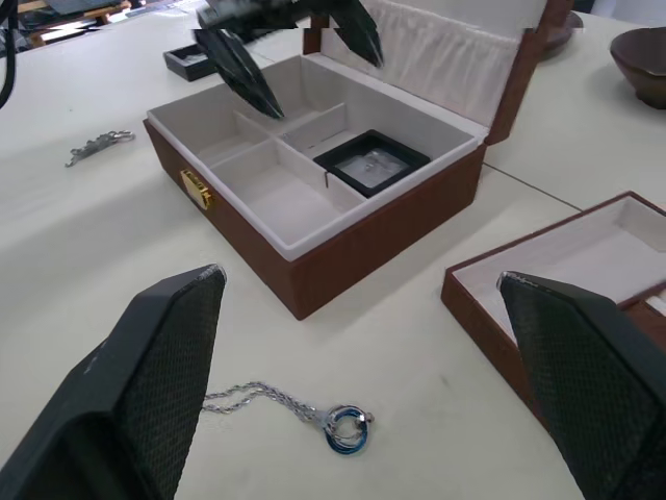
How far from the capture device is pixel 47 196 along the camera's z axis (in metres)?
0.361

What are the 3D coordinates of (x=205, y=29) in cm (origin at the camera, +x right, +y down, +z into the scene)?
(-7.9, -13.4, 25.1)

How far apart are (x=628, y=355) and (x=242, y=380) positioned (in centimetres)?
19.9

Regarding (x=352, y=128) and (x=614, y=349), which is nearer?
(x=614, y=349)

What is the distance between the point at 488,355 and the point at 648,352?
17.2 centimetres

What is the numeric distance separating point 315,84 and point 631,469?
1.301 feet

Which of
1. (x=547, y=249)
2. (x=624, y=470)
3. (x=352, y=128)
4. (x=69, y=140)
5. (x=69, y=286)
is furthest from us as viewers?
(x=69, y=140)

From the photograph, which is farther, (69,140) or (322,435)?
(69,140)

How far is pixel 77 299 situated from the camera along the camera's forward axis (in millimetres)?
275

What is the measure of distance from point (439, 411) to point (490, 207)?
0.169 metres

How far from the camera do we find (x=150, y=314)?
0.228 feet

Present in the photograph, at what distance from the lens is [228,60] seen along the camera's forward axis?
0.254 metres

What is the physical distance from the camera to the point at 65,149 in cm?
41.6

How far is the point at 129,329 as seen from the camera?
0.066m

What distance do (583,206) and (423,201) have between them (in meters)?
0.146

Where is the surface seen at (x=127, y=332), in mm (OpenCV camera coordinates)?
(-33, 14, 65)

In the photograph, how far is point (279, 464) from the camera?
0.643ft

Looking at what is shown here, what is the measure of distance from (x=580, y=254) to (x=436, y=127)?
0.133 meters

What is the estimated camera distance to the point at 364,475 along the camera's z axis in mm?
190

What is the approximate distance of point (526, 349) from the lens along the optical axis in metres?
0.093

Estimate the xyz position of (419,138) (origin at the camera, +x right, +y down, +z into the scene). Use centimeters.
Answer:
(6.9, -8.6, 32.3)

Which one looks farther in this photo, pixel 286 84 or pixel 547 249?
pixel 286 84

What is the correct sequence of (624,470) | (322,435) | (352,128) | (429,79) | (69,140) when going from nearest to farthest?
1. (624,470)
2. (322,435)
3. (429,79)
4. (352,128)
5. (69,140)
